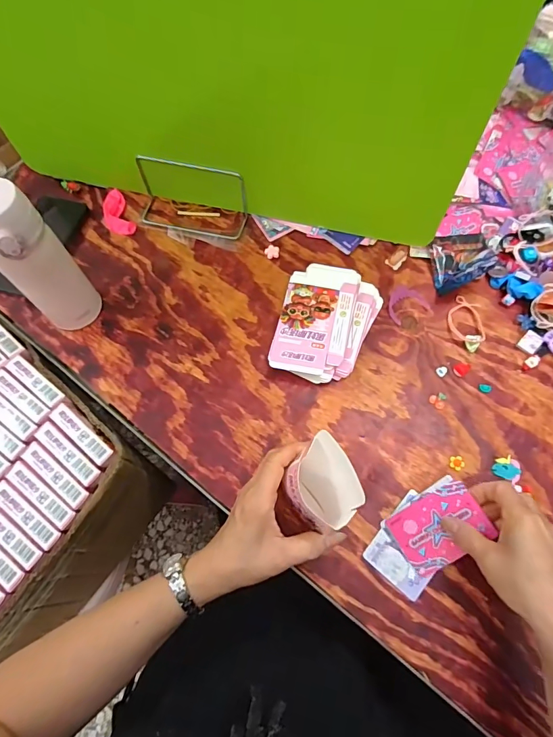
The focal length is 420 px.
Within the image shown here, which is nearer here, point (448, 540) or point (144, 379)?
point (448, 540)

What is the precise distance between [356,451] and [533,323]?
0.911ft

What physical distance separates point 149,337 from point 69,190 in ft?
0.923

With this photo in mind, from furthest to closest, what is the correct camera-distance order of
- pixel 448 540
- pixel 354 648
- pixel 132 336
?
1. pixel 132 336
2. pixel 354 648
3. pixel 448 540

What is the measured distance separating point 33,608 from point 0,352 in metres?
0.297

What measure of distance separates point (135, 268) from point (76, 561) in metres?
0.373

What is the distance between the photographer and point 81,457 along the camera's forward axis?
46.1 cm

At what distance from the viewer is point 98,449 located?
46.4 cm

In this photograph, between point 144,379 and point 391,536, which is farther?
point 144,379

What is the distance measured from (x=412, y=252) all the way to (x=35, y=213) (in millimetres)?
453

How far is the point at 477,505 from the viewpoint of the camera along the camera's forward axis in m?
0.410

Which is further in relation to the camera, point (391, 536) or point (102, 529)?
point (102, 529)

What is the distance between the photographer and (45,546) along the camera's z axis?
428 millimetres

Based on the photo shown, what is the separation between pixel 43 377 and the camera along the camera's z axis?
0.505 meters

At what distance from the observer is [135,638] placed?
33.9 cm

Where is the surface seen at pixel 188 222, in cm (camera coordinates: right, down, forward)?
(-12.6, -21.1, 60.7)

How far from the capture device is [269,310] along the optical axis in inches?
21.48

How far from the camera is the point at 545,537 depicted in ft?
1.141

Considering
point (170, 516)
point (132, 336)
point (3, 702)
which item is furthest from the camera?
point (170, 516)

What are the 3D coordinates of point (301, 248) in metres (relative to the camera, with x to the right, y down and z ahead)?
(0.035, -0.167, 0.587)

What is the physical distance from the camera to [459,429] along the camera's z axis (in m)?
0.482

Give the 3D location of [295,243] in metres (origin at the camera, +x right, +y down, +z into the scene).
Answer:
(0.026, -0.175, 0.590)

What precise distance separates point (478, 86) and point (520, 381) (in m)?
0.321
